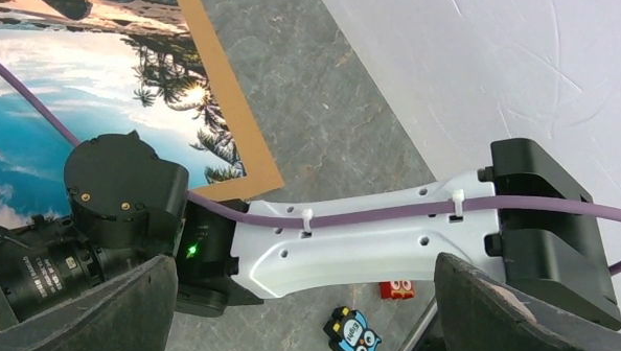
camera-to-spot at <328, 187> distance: 0.62 m.
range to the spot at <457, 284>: 0.12 m.
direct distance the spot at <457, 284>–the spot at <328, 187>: 0.49 m.
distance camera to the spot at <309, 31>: 0.73 m.
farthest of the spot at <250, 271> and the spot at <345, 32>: The spot at <345, 32>.
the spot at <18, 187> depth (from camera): 0.38 m.
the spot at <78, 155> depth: 0.26 m.
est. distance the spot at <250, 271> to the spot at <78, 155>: 0.13 m.
